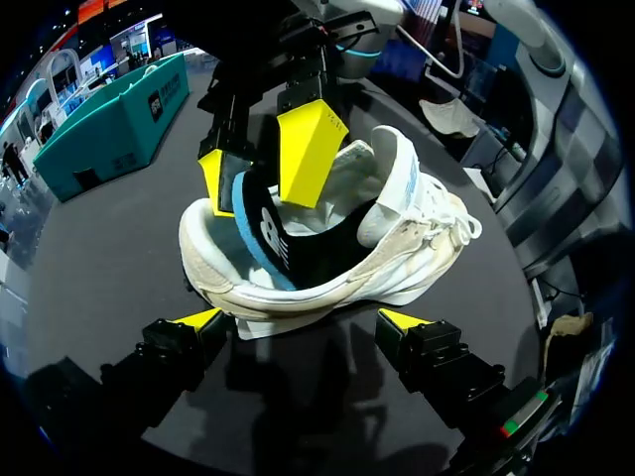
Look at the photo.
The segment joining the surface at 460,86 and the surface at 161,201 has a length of 194.8 inches.
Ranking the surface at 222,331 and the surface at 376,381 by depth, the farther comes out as the surface at 376,381.
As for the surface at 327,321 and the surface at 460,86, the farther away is the surface at 460,86.
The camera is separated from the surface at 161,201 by 9.0 inches.
